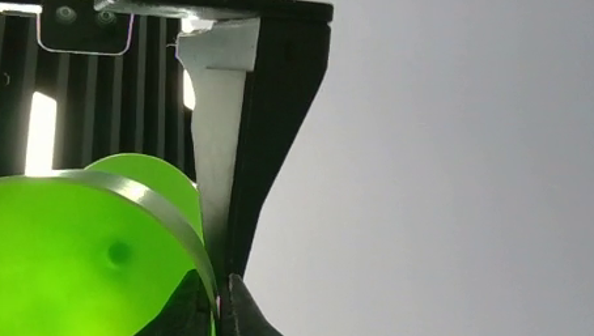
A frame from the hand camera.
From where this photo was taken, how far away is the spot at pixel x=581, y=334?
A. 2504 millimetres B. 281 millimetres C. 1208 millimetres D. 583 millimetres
D. 583 millimetres
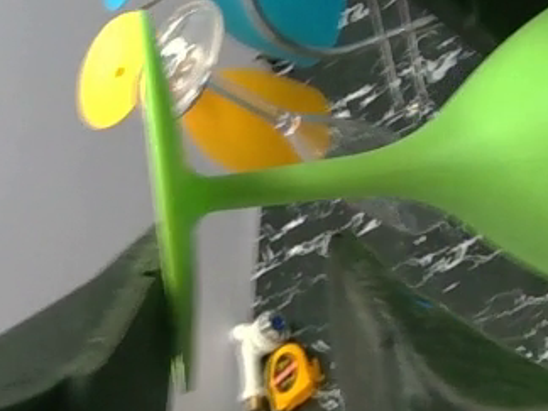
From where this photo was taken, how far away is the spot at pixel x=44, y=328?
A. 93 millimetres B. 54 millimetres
A. 93 millimetres
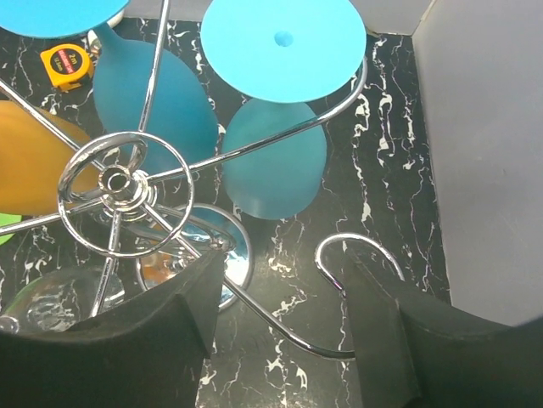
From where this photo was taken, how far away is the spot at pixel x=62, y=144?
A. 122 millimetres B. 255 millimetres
B. 255 millimetres
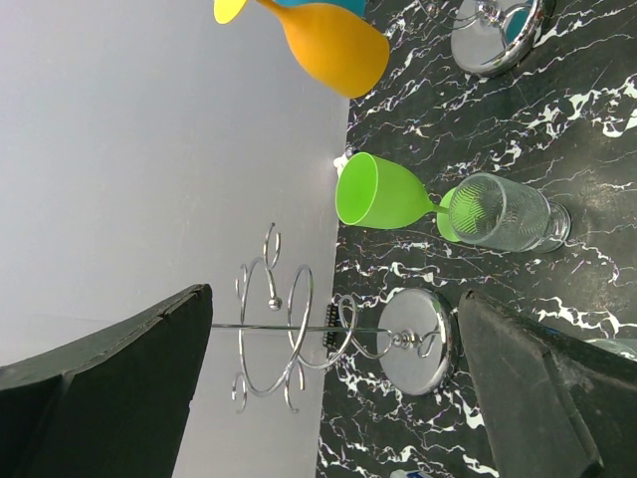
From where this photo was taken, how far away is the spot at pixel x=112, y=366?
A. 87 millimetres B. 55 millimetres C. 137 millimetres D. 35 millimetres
A. 87 millimetres
